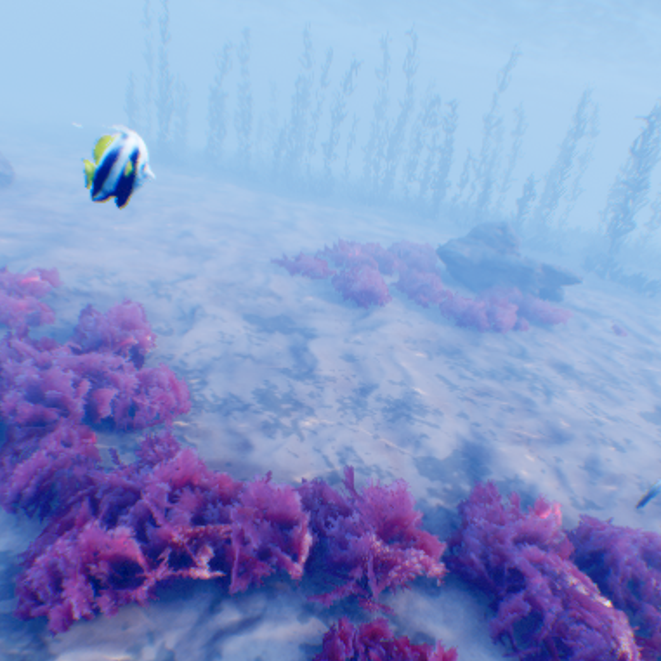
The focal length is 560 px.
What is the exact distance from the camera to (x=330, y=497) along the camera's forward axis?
5444mm

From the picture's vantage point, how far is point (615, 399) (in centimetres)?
1018

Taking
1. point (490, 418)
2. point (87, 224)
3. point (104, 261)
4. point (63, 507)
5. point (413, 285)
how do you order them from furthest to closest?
point (87, 224)
point (413, 285)
point (104, 261)
point (490, 418)
point (63, 507)

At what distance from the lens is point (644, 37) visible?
39.7 metres

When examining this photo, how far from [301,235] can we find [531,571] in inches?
658

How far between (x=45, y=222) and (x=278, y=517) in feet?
43.5

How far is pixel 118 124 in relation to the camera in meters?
56.0

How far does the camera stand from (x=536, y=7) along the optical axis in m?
38.5

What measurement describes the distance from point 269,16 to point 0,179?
55.4 metres

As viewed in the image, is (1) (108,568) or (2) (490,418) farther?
(2) (490,418)

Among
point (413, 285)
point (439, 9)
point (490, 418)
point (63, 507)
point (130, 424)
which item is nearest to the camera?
point (63, 507)

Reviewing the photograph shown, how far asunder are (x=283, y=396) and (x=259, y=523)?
3.33 metres

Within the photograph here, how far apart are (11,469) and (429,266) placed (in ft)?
45.1

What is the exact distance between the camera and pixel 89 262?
1274 centimetres

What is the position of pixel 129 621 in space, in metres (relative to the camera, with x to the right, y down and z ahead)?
(-1.54, 2.25, 4.08)

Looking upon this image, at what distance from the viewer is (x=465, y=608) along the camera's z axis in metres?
4.67

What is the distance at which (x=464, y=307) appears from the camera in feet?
42.8

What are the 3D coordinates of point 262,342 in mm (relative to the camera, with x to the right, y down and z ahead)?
(-1177, 286, 9982)

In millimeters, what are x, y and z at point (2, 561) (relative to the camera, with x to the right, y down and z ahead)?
(-2678, 1914, 4479)

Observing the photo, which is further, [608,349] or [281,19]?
[281,19]

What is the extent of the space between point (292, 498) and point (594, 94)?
263 ft

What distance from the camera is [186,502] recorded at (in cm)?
490

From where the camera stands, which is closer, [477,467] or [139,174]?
[139,174]
